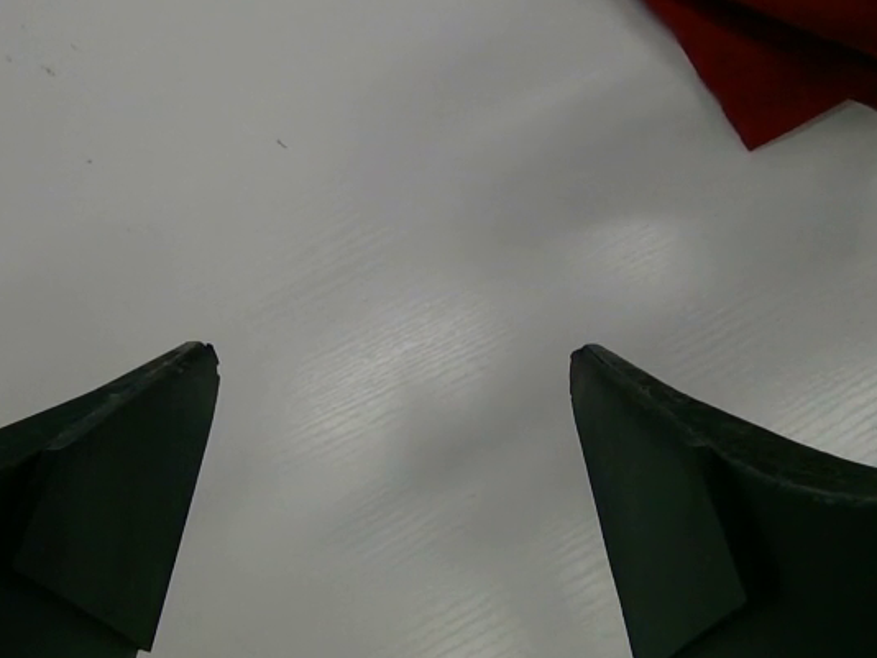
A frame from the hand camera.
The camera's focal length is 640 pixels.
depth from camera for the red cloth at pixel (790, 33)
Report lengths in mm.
299
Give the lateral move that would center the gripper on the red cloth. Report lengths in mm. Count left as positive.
-182
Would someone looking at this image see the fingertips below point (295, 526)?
no
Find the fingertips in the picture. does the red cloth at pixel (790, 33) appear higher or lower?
higher
